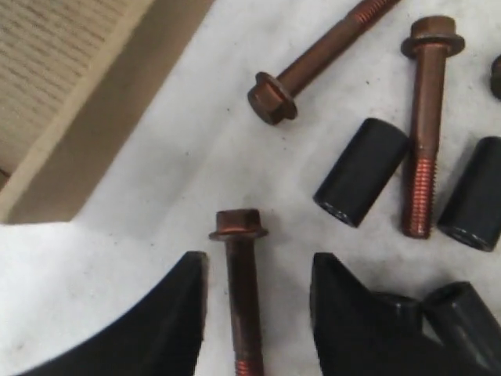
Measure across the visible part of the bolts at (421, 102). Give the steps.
True size ≈ 6.9 cm
Endpoints: (401, 216), (438, 16)
Size in the image = √((438 - 401)² + (216 - 16)²) = 203 px
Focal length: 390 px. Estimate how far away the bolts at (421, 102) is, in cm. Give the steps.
Distance = focal length · true size / size in the image = 390 · 6.9 / 203 = 13.3 cm
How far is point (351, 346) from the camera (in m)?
0.078
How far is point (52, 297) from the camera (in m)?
0.142
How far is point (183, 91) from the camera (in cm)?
15.0
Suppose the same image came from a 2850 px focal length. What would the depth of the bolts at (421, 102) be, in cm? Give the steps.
Distance = focal length · true size / size in the image = 2850 · 6.9 / 203 = 96.9 cm
